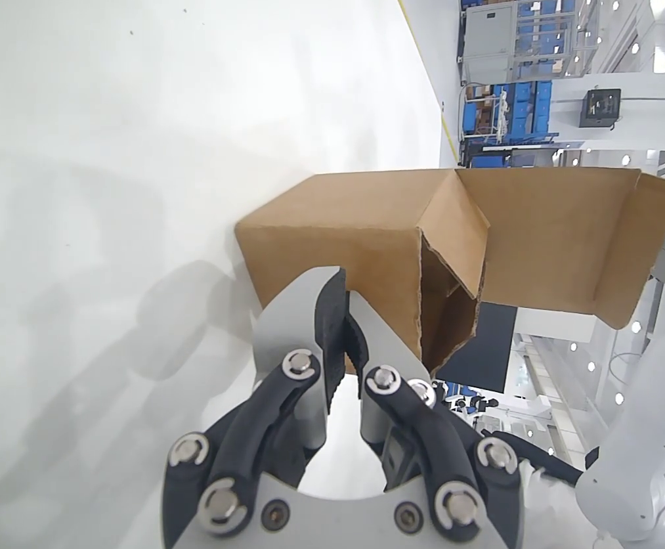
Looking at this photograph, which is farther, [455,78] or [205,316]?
[455,78]

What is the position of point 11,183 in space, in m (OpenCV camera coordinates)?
(-0.079, -0.023, 0.075)

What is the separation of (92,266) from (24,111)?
0.140ft

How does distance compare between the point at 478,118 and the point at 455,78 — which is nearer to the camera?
the point at 455,78

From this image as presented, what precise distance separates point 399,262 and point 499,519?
0.080 meters

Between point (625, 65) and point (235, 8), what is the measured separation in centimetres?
911.8

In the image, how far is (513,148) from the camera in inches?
259.98

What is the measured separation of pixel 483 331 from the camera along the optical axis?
1067 mm

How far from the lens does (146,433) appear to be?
0.112 m

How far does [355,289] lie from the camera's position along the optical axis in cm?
12.8

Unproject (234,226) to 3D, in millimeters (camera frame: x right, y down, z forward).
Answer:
(-45, -22, 146)

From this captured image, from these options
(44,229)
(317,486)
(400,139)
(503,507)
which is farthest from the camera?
(400,139)

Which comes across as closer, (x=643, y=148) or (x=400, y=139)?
(x=400, y=139)

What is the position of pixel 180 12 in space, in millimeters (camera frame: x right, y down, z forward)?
(-54, -93, 112)

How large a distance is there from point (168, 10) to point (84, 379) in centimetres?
12.5

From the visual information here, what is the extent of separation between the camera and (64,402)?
0.088 m

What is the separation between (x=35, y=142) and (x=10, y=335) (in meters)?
0.050

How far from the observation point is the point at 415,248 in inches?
4.38

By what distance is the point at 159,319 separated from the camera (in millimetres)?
115

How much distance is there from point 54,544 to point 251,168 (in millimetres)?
156

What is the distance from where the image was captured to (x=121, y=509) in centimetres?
10.3

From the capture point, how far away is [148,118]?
0.106 metres

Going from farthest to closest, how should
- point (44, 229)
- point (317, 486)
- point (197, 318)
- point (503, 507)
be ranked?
1. point (317, 486)
2. point (197, 318)
3. point (44, 229)
4. point (503, 507)
